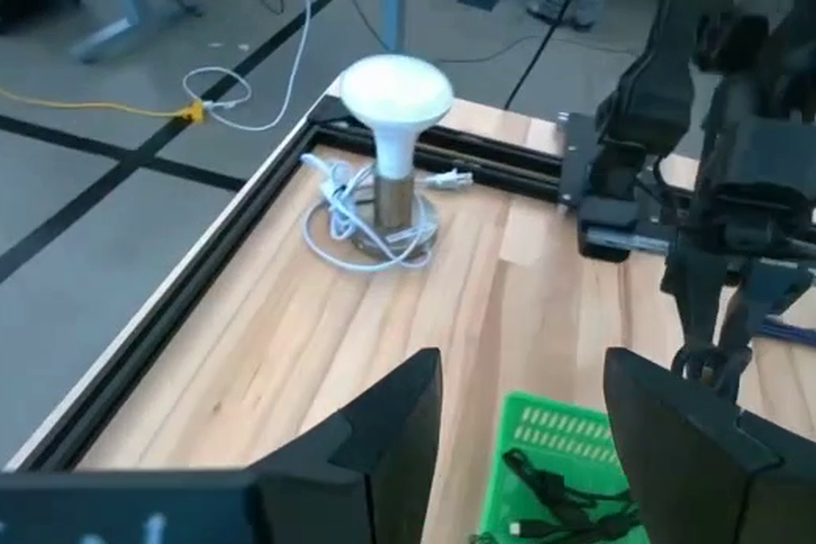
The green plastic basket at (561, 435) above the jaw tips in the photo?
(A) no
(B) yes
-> A
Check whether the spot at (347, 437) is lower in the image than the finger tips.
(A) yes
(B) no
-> A
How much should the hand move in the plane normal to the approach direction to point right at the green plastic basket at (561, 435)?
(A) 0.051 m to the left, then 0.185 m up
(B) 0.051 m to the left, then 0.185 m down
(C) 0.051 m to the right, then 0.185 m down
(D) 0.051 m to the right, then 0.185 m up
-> C
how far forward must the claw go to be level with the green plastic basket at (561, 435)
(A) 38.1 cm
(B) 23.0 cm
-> B
